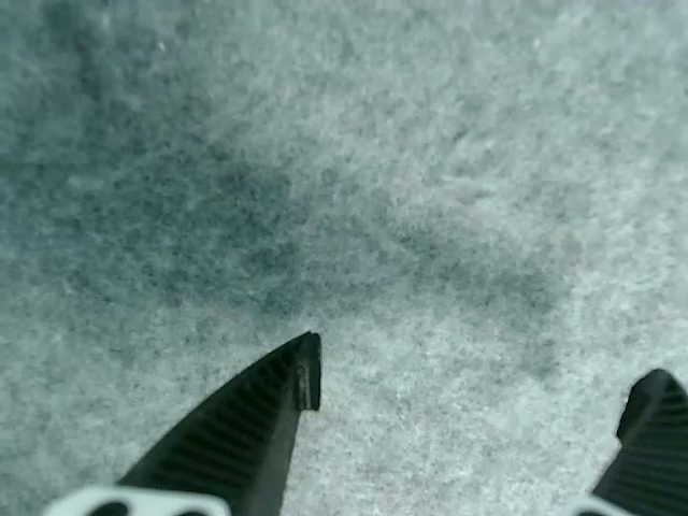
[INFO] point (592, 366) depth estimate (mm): 136
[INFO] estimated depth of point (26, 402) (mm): 138
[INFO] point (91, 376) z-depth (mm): 136
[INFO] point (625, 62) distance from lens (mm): 116
